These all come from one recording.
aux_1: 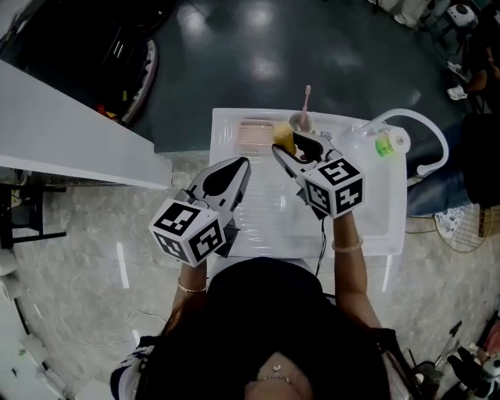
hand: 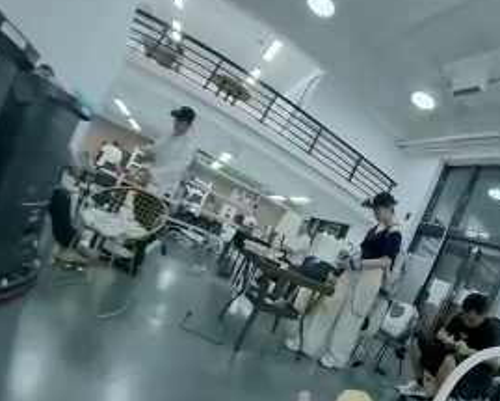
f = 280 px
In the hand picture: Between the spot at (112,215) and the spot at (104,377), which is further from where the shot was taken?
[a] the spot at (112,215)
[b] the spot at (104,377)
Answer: a
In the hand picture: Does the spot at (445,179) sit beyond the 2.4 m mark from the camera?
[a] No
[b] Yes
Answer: b
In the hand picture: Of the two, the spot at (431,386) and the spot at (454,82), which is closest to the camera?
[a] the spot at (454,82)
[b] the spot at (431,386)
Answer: b
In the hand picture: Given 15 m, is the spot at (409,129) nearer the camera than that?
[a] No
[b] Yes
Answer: b
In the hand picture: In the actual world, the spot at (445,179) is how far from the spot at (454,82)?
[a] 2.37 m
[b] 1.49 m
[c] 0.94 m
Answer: a
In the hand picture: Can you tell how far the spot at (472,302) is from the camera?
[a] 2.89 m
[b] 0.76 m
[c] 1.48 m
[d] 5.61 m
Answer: c
